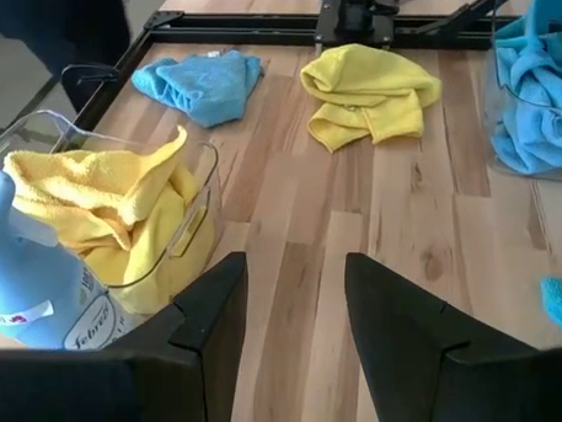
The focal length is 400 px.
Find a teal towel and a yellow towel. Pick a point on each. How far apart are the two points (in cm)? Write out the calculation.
Teal towel: pixel (203, 85), depth ≈ 57.6 cm
Yellow towel: pixel (375, 87), depth ≈ 55.7 cm
Gap across the image ≈ 24.4 cm
Depth gap = 57.6 - 55.7 = 1.9 cm
Distance = sqrt(gap across the image^2 + depth gap^2) = sqrt(24.4^2 + 1.9^2) = 24.5 cm
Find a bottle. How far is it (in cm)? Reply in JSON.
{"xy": [44, 300], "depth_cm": 21.7}
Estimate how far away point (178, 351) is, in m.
0.06
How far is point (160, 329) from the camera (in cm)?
6.5
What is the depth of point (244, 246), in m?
0.44
